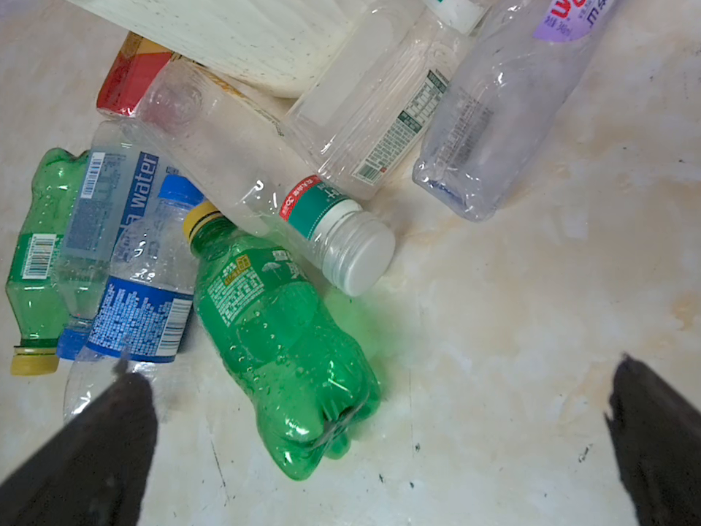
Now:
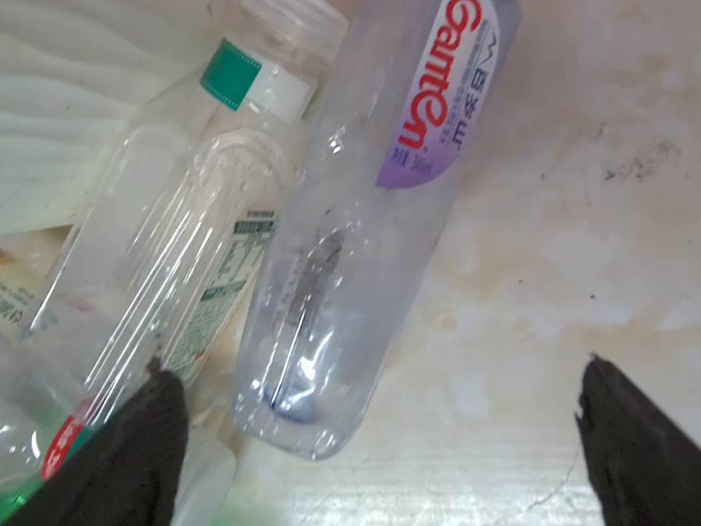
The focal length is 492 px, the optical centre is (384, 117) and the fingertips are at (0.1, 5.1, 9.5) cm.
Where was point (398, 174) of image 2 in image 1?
[547, 32]
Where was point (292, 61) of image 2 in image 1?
out of view
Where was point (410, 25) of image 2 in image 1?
out of view
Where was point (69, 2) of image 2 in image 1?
out of view
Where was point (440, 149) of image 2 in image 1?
[578, 22]
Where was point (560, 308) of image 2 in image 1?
[653, 168]
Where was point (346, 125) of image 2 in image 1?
[514, 6]
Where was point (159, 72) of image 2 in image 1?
out of view
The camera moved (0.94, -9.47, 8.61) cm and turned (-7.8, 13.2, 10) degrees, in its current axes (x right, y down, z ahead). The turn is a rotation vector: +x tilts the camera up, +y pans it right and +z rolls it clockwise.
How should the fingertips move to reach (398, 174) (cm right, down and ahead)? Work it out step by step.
Same point in image 1: (547, 32)
Lens distortion: small
Without the rotation = (547, 32) rotated by (7.8, -13.2, -10) degrees = (410, -51)
Parallax in y = -51 - 174 = -225 px
Pixels from centre = -51 - 117 = -168 px
Depth = (focal length * move down - pixels from centre * move ahead) / parallax = (492 * (-9.47) - (-168) * 8.61) / (-225) = (-4659.24 - (-1446.48)) / (-225) = -3212.76 / (-225) = 14.3 cm
Right of the camera = (x - centre x) * depth / focal length = (398 - 384) * 14.3 / 492 = 0.4 cm
Down from the camera = (y - centre y) * depth / focal length = (174 - 117) * 14.3 / 492 = 1.7 cm
From the fingertips = (right, down, depth) - fingertips = (0.4, 1.7, 14.3) - (0.1, 5.1, 9.5) = (0.3, -3.4, 4.8) cm
If I closed now, would that point be between the fingertips? no
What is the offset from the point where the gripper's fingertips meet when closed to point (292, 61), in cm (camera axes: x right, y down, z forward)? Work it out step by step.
Same point in image 1: out of view, so can't triangulate
Depth by eye ~ 18.8 cm
Right of the camera = (x - centre x) * depth / focal length = (292 - 384) * 18.8 / 492 = -3.5 cm
Down from the camera = (y - centre y) * depth / focal length = (61 - 117) * 18.8 / 492 = -2.1 cm
From the fingertips = (right, down, depth) - fingertips = (-3.5, -2.1, 18.8) - (0.1, 5.1, 9.5) = (-3.6, -7.2, 9.3) cm
If I closed now, would that point be between the fingertips? no
